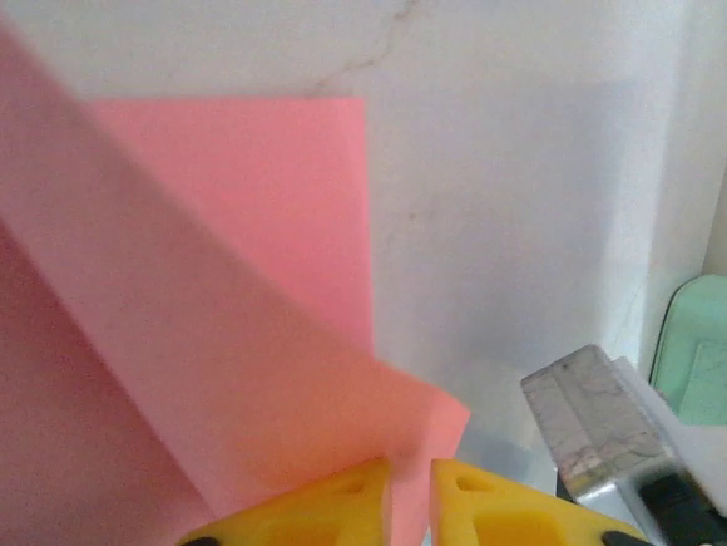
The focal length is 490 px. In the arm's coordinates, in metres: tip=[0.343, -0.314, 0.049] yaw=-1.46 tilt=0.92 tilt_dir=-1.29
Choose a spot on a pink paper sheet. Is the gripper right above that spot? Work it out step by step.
Pink paper sheet: pixel (260, 402)
Going straight down, the gripper lands at: (370, 464)
Error right in the picture ≈ -0.014 m
Error up in the picture ≈ 0.016 m
Picture right, in the arm's axes = (cos(yaw), sin(yaw)) = (cos(-1.46), sin(-1.46)) = (0.111, -0.994)
Picture up, in the arm's axes = (-sin(yaw), cos(yaw)) = (0.994, 0.111)
Move = error right × picture right + error up × picture up = -0.014 × (0.111, -0.994) + 0.016 × (0.994, 0.111) = (0.014, 0.016) m
Target = tip + move = (0.343, -0.314) + (0.014, 0.016) = (0.357, -0.298) m
Distance to move = √(0.014² + 0.016²) = 0.021 m
Lined up (within 0.02 m)? 0.021 ≥ 0.02, so no
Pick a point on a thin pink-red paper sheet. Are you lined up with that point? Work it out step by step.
Thin pink-red paper sheet: pixel (152, 310)
Going straight down, the gripper lands at: (370, 464)
Error right in the picture ≈ -0.029 m
Error up in the picture ≈ 0.037 m
Picture right, in the arm's axes = (cos(yaw), sin(yaw)) = (cos(-1.46), sin(-1.46)) = (0.111, -0.994)
Picture up, in the arm's axes = (-sin(yaw), cos(yaw)) = (0.994, 0.111)
Move = error right × picture right + error up × picture up = -0.029 × (0.111, -0.994) + 0.037 × (0.994, 0.111) = (0.034, 0.033) m
Target = tip + move = (0.343, -0.314) + (0.034, 0.033) = (0.377, -0.281) m
Distance to move = √(0.034² + 0.033²) = 0.047 m
Lined up (within 0.02 m)? 0.047 ≥ 0.02, so no
